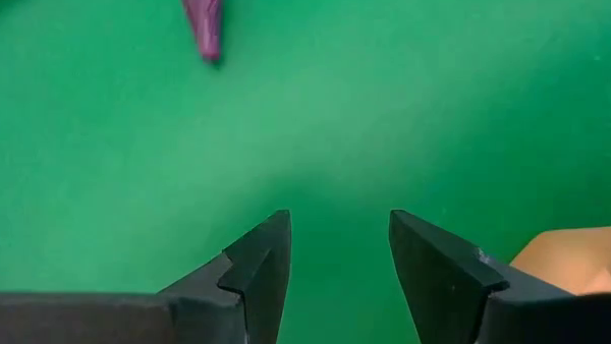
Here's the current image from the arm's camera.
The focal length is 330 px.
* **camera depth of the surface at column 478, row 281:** 6 centimeters
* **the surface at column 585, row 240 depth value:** 16 centimeters
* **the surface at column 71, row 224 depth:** 18 centimeters
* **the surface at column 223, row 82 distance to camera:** 19 centimeters
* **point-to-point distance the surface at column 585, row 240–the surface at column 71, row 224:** 26 centimeters
